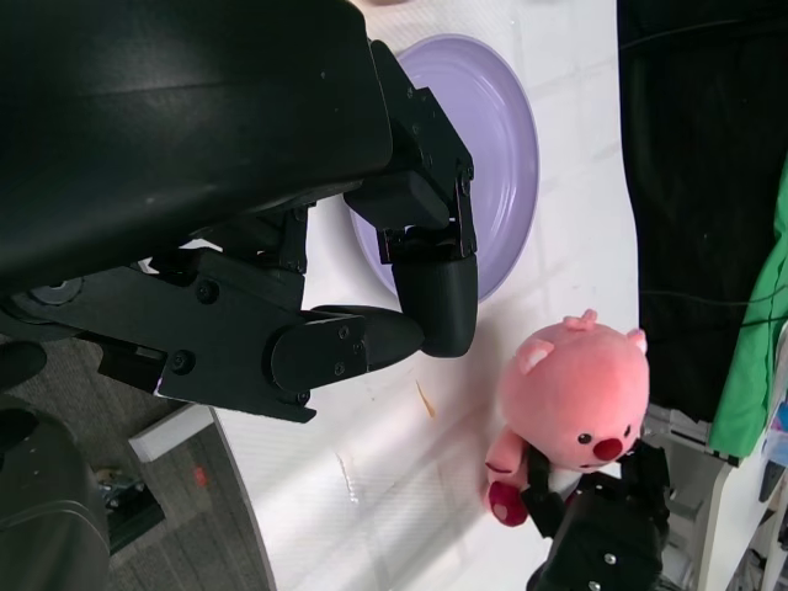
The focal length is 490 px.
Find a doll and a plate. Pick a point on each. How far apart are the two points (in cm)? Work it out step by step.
Doll: pixel (579, 395), depth ≈ 36.4 cm
Plate: pixel (493, 123), depth ≈ 40.7 cm
Gap in the image plane ≈ 22.6 cm
Depth gap = 40.7 - 36.4 = 4.3 cm
Distance = √(gap in the image plane² + depth gap²) = √(22.6² + 4.3²) = 23.0 cm
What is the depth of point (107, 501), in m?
0.857
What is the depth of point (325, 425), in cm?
36.0
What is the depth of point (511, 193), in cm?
43.4
